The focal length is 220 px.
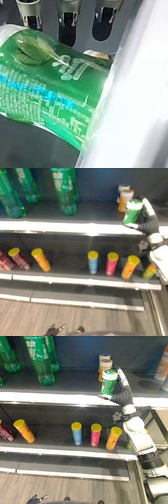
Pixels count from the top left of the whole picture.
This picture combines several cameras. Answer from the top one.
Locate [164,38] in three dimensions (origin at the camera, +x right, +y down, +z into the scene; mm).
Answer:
(27, -16, 81)

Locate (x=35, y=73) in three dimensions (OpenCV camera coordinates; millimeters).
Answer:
(-25, -6, 115)

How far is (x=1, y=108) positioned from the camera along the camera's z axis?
124mm

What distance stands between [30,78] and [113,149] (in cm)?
5.4

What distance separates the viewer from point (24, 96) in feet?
0.377

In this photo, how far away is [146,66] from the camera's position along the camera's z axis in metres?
0.084

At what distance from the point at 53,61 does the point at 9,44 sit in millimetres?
28

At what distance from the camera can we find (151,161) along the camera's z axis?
0.293ft

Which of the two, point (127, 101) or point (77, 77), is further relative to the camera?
point (77, 77)

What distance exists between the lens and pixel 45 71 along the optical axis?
0.115 metres

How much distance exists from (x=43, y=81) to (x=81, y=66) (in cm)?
2.1

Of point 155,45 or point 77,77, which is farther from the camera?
point 77,77

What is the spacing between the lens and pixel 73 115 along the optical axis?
0.353 ft

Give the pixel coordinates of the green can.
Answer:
(47,93)

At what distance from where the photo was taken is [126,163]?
0.295 ft

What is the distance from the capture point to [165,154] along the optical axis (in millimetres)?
91

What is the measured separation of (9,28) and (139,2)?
0.256 ft
